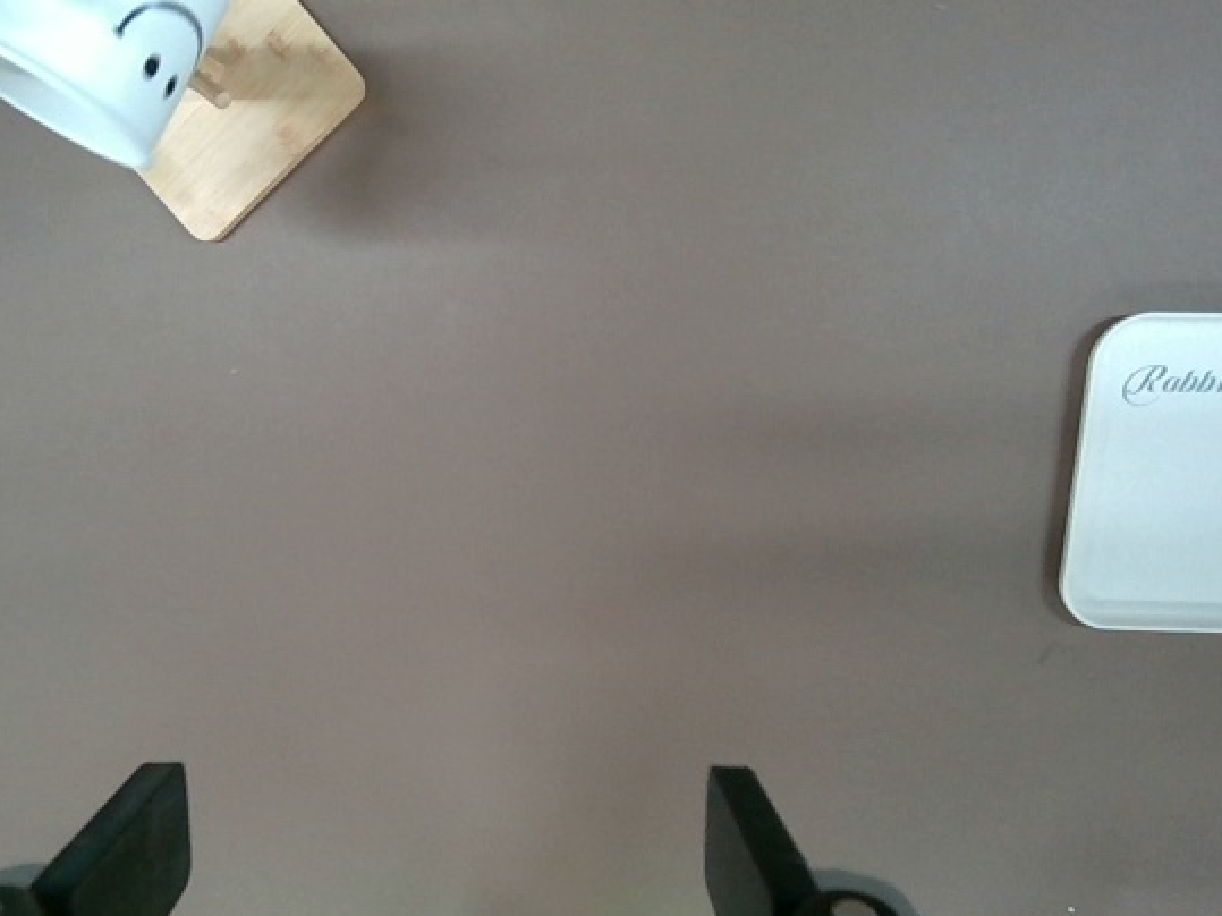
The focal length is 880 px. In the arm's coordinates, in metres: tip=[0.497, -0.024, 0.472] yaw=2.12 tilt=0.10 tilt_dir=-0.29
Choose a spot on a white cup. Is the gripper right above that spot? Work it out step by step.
White cup: pixel (96, 53)
Where the gripper would land: (540, 464)
Offset right in the picture ≈ -0.155 m
Offset up in the picture ≈ 0.197 m
Picture right, in the arm's axes = (cos(yaw), sin(yaw)) = (cos(2.12), sin(2.12)) = (-0.522, 0.853)
Picture up, in the arm's axes = (-sin(yaw), cos(yaw)) = (-0.853, -0.522)
Move = offset right * picture right + offset up * picture up = -0.155 * (-0.522, 0.853) + 0.197 * (-0.853, -0.522) = (-0.087, -0.235) m
Target = tip + move = (0.497, -0.024) + (-0.087, -0.235) = (0.410, -0.259) m
Length of the move = sqrt((-0.087)^2 + (-0.235)^2) = 0.251 m
Lined up (within 0.02 m)? 0.251 >= 0.02, so no
